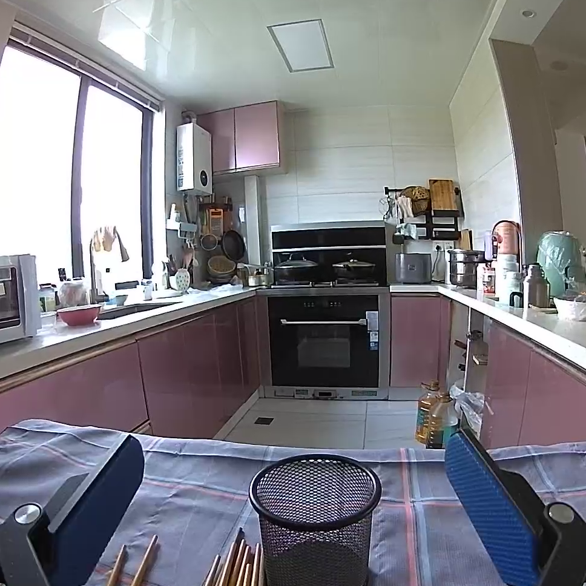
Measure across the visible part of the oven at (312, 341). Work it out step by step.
Real span ≈ 80.0 cm
Opposite edges: (269, 341), (388, 343)
Span in the image = √((388 - 269)² + (343 - 341)²) = 119 px
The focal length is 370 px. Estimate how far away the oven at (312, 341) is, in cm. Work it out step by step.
Depth = focal length × real span / span in the image = 370 × 80.0 / 119 = 248.7 cm
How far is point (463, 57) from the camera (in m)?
1.644
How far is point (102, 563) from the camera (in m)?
0.249
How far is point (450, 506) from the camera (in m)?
0.315
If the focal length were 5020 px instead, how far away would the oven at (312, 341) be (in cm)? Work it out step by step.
Depth = focal length × real span / span in the image = 5020 × 80.0 / 119 = 3374.8 cm
